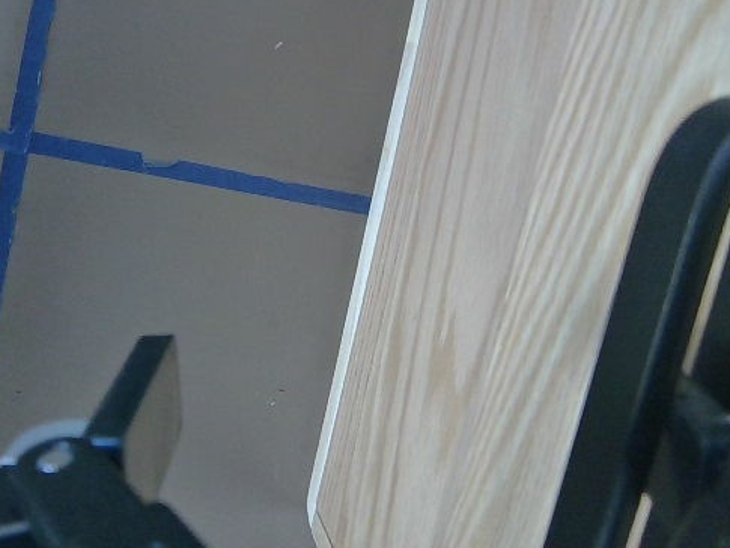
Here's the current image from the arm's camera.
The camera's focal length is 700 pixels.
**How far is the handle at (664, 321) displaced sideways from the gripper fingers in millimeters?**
41 right

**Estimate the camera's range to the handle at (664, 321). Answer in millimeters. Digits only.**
110

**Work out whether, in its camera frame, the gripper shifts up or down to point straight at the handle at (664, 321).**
up

